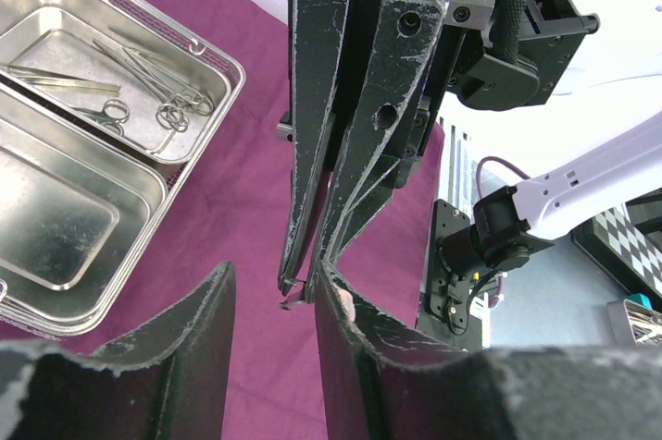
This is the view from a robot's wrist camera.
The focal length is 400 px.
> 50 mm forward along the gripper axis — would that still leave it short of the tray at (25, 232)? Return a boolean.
true
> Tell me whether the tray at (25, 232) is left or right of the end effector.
Left, judging by the image.
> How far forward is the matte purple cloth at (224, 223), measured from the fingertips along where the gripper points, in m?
It's 0.198 m.
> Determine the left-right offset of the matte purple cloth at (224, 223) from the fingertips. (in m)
I'd say 0.057 m left.
